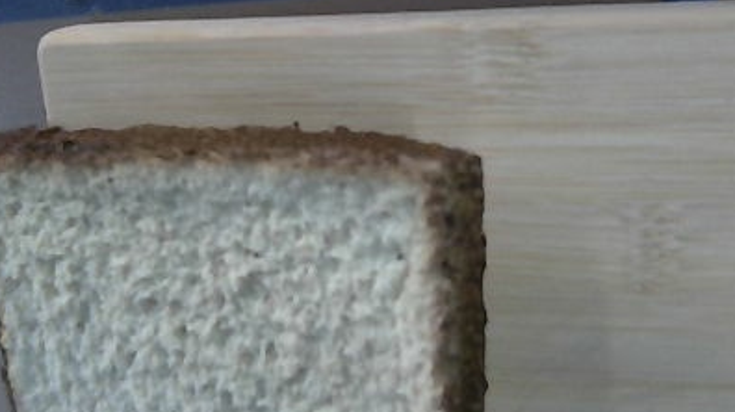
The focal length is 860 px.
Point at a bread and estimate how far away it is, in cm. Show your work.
Position in the image: (240, 309)
Edges: (9, 383), (482, 368)
Apparent size = √((482 - 9)² + (383 - 368)²) = 473 px
True size ≈ 9.6 cm
Distance = focal length · true size / apparent size = 860 · 9.6 / 473 = 17.5 cm
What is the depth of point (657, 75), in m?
0.17
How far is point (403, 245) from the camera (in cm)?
15.4
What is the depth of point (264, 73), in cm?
17.8
